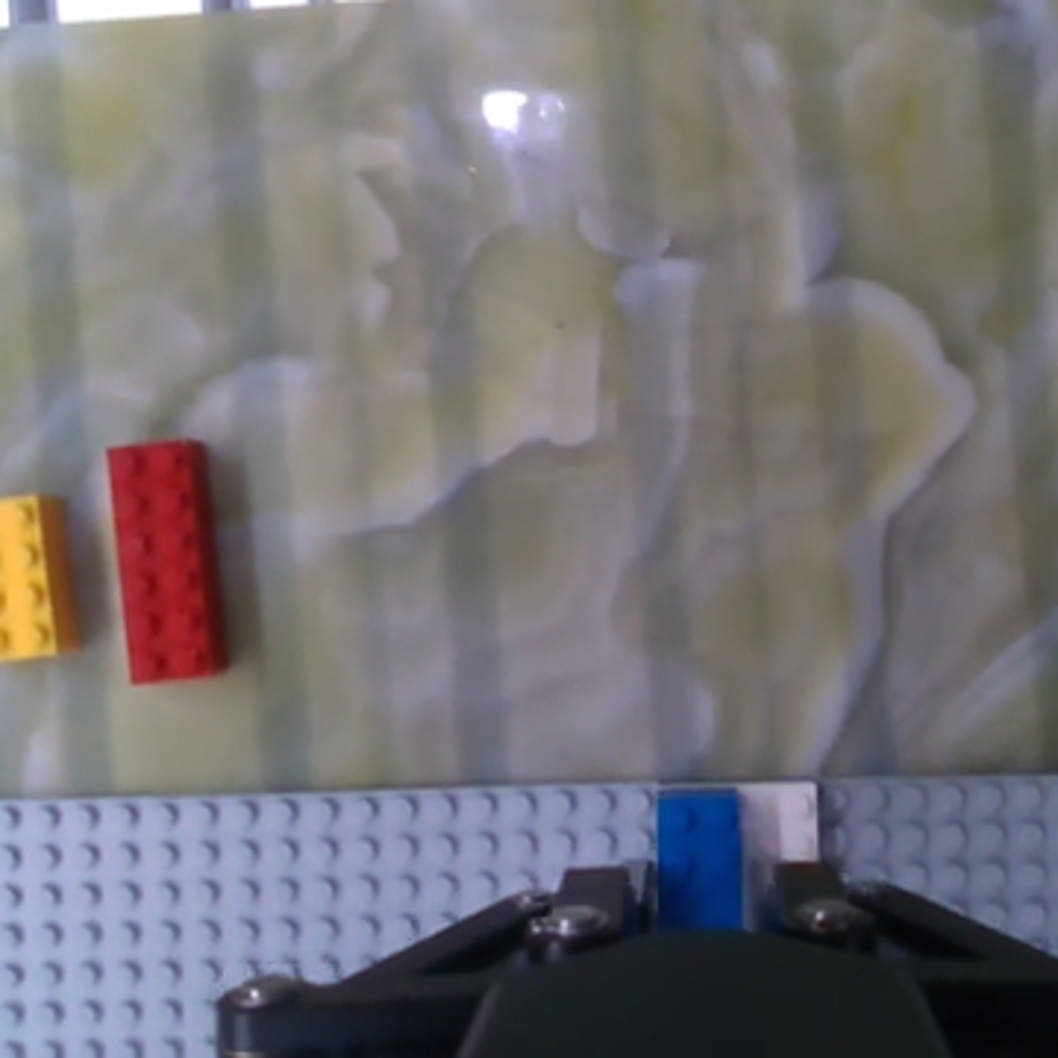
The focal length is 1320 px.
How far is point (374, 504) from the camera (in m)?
0.274
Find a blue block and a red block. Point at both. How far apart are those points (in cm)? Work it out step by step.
Blue block: pixel (700, 836), depth ≈ 25.8 cm
Red block: pixel (160, 471), depth ≈ 26.2 cm
Gap in the image plane ≈ 12.8 cm
Depth gap = 26.2 − 25.8 = 0.4 cm
Straight-line distance = √(gap in the image plane² + depth gap²) = √(12.8² + 0.4²) = 12.8 cm
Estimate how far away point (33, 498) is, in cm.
26.4
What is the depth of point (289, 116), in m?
0.275
